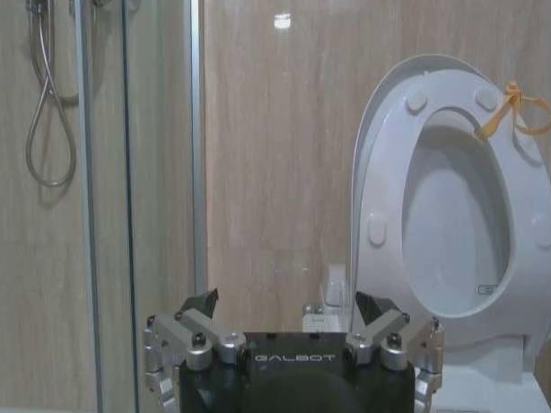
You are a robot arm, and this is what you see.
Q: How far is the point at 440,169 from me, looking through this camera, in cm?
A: The depth is 62.0 cm.
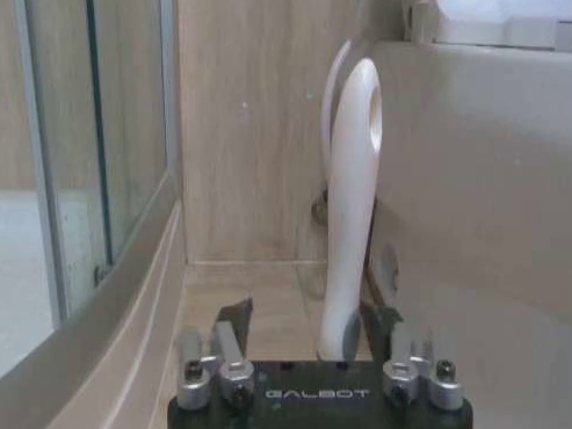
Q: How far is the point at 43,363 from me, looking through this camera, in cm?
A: The depth is 33.0 cm.
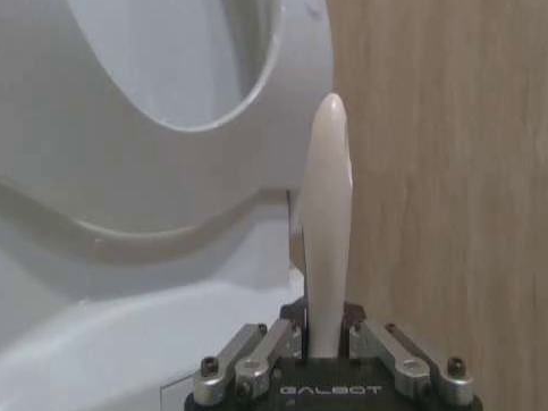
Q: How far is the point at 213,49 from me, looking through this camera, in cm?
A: The depth is 40.1 cm.
